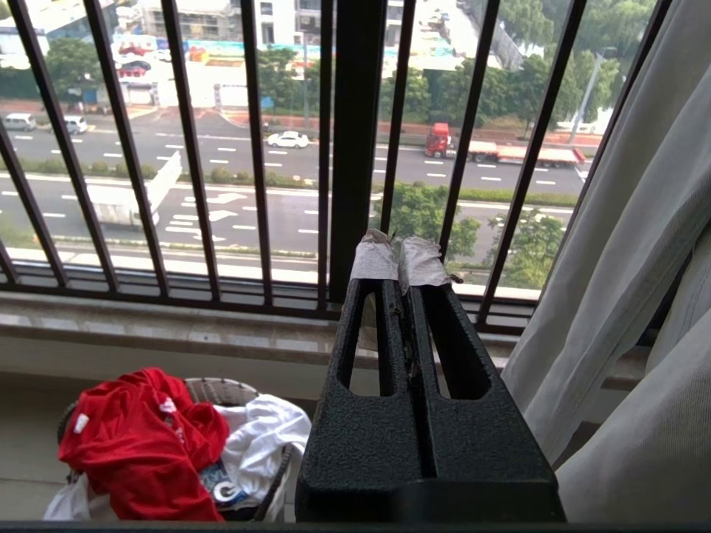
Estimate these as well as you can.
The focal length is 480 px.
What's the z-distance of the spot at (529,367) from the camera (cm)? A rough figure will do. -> 67
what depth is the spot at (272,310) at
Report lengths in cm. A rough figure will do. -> 115
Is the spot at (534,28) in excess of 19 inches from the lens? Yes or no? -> yes
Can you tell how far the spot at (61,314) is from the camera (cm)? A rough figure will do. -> 116
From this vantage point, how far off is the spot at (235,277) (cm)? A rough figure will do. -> 117
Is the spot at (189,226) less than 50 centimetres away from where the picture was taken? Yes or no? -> no
